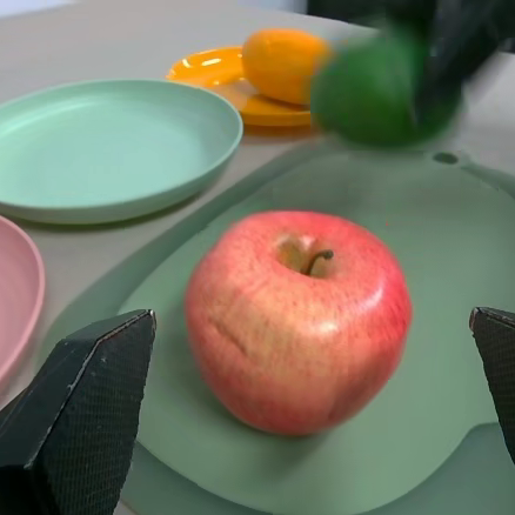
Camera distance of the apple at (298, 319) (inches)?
Approximately 5.4 in.

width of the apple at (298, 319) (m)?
Approximately 0.078 m.

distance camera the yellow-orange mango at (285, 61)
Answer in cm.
Around 38.7 cm.

